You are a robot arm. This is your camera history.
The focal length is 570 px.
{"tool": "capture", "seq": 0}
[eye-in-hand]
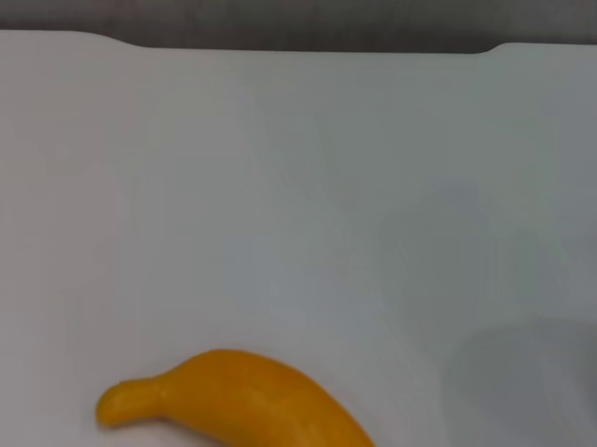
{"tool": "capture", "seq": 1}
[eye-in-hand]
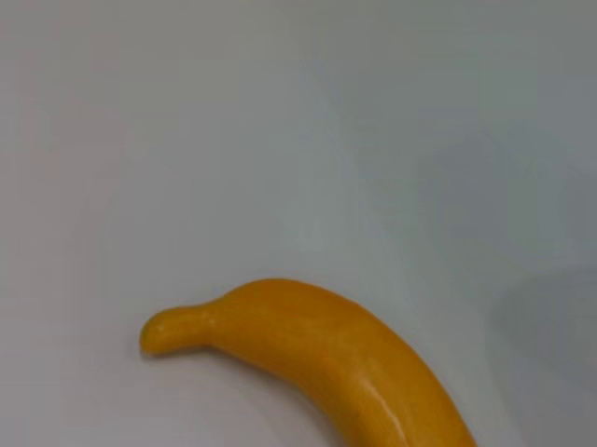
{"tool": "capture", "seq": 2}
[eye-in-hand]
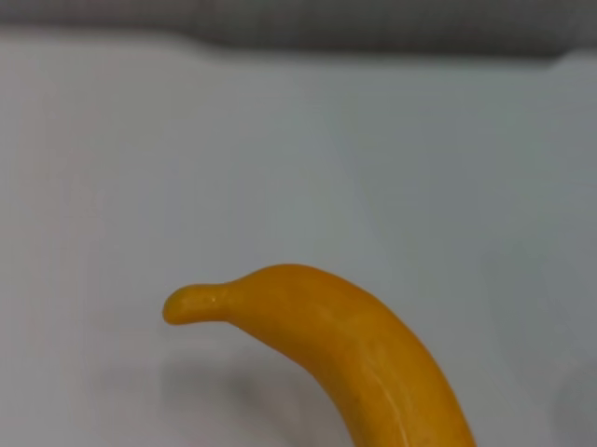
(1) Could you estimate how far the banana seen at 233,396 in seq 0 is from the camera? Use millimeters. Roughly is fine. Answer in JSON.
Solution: {"estimate_mm": 210}
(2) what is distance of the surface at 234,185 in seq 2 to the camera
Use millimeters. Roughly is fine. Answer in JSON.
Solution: {"estimate_mm": 360}
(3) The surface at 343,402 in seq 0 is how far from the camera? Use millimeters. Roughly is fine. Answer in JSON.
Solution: {"estimate_mm": 253}
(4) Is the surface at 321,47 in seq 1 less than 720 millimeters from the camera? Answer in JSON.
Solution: {"estimate": true}
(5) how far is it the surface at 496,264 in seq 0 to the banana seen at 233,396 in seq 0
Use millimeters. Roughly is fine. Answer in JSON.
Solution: {"estimate_mm": 192}
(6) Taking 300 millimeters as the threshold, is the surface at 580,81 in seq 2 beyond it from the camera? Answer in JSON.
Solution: {"estimate": true}
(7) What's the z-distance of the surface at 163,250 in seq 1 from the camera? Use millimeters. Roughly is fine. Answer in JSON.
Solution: {"estimate_mm": 255}
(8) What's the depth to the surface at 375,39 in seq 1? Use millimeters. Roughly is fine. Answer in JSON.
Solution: {"estimate_mm": 408}
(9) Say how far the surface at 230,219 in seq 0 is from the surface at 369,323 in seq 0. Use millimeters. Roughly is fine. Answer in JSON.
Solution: {"estimate_mm": 101}
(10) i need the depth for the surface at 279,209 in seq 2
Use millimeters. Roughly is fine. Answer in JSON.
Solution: {"estimate_mm": 349}
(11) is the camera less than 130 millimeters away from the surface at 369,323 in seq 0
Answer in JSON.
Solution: {"estimate": false}
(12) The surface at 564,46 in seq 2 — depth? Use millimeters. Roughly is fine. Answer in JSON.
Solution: {"estimate_mm": 578}
